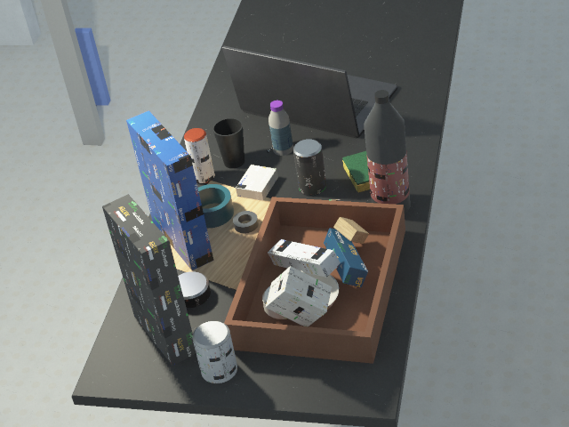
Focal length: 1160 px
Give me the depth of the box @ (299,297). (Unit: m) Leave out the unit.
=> 2.25
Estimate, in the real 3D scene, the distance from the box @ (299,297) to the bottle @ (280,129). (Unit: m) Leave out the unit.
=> 0.67
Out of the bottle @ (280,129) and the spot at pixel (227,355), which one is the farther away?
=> bottle @ (280,129)
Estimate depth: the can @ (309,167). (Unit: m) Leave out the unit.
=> 2.67
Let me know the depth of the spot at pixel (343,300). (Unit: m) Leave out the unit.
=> 2.44
